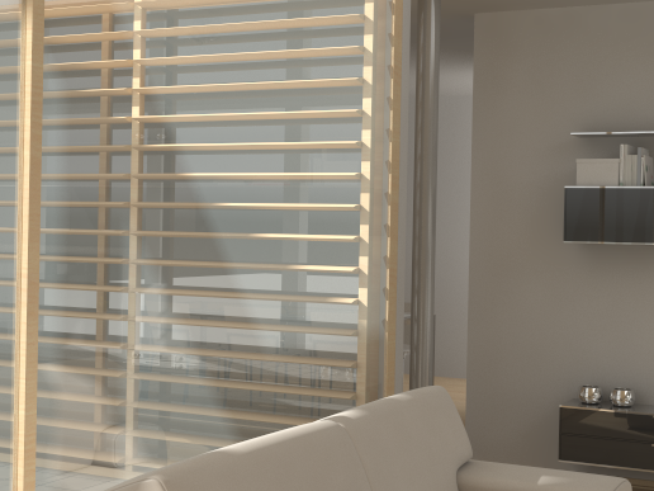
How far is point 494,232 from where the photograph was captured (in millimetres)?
6629

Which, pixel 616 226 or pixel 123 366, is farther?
pixel 616 226

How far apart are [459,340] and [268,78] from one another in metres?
6.70

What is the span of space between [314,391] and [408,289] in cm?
620

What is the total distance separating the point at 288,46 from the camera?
15.0 ft

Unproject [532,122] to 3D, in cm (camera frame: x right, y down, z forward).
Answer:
(120, -72, 652)

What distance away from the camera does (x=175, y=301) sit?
389 cm

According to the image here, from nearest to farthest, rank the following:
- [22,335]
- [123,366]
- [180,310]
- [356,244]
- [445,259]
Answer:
[22,335]
[123,366]
[180,310]
[356,244]
[445,259]

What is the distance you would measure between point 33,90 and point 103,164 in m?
0.38

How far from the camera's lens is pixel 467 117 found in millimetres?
10707

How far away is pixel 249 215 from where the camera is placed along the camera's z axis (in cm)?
432

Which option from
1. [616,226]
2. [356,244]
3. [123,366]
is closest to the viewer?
[123,366]

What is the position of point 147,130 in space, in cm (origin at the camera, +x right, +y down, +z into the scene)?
(-59, -38, 372)

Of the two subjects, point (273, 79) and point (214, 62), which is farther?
point (273, 79)

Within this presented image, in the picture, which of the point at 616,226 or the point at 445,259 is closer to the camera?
the point at 616,226

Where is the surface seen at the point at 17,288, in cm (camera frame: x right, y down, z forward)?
(-89, 12, 322)

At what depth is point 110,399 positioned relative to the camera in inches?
141

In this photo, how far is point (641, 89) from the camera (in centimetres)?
624

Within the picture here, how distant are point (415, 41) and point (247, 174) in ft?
12.1

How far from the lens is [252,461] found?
2.79 metres

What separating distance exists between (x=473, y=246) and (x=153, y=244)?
128 inches

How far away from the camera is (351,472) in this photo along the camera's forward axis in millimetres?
3168

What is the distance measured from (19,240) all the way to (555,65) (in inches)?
159
